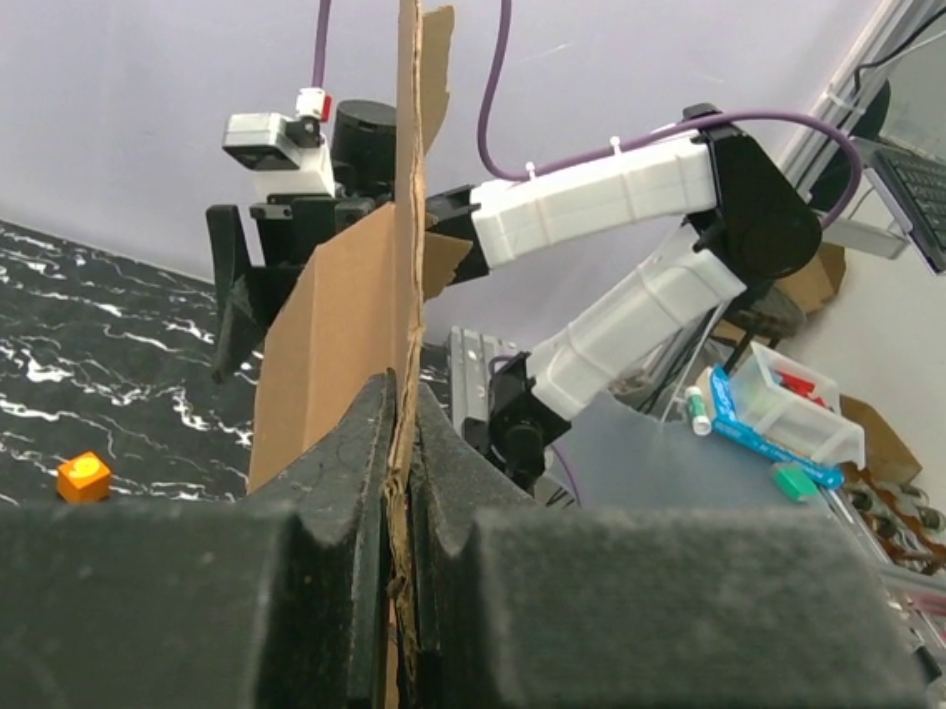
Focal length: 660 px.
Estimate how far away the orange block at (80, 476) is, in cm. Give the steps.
Actual span ≈ 3.8 cm
Opposite edges: (59, 476), (110, 476)
Span in pixels = 110 - 59 = 51 px
Depth = focal length * actual span / span in pixels = 660 * 3.8 / 51 = 49.2 cm
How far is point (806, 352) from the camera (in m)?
2.52
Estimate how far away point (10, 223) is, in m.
0.81
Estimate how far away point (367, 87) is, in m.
0.75
